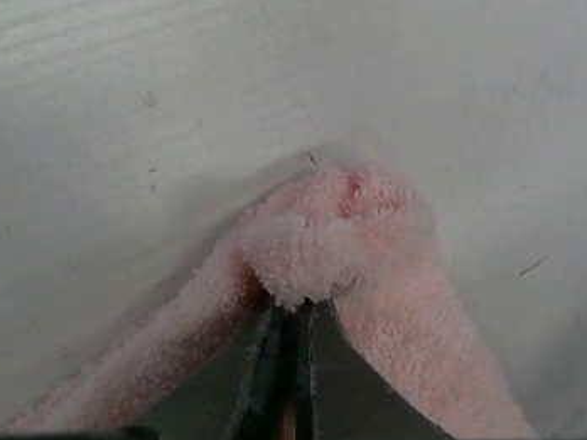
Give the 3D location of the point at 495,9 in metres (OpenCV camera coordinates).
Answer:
(0.057, -0.059, 0.179)

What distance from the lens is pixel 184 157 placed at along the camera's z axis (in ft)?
0.485

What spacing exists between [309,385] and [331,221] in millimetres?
58

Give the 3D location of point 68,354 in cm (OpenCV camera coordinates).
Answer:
(-4.7, 2.8, 14.3)

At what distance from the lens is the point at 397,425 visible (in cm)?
7.8

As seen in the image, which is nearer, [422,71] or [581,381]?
[422,71]

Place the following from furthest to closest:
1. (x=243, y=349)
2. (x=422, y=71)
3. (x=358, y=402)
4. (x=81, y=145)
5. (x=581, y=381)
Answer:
(x=581, y=381) > (x=422, y=71) > (x=81, y=145) > (x=243, y=349) > (x=358, y=402)

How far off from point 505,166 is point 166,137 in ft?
0.325

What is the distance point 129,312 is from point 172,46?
59 millimetres

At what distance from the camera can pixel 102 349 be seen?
0.478 ft

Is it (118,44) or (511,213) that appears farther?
(511,213)

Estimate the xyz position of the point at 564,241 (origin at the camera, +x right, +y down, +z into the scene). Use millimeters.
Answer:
(85, 7, 202)

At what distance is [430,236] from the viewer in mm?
165

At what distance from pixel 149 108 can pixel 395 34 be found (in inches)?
2.62

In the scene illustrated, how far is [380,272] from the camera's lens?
0.154m

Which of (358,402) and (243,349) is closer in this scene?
(358,402)

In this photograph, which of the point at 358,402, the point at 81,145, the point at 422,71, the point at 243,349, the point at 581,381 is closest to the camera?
the point at 358,402

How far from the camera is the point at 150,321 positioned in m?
0.147

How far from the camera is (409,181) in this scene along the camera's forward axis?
0.569 ft

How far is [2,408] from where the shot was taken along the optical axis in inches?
5.46

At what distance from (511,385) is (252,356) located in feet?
0.408

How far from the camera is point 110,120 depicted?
14.0 centimetres

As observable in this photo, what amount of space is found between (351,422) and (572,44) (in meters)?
0.160
